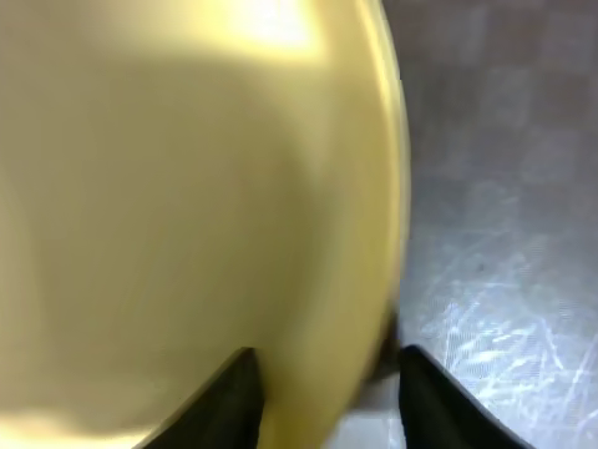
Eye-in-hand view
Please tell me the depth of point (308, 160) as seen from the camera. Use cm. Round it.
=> I'd say 9 cm.
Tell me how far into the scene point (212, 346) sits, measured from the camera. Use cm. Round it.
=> 10 cm.
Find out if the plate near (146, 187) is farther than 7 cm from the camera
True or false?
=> true
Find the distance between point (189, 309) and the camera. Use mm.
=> Somewhere near 98 mm.
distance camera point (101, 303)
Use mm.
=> About 100 mm.
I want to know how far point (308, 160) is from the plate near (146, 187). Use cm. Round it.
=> roughly 4 cm
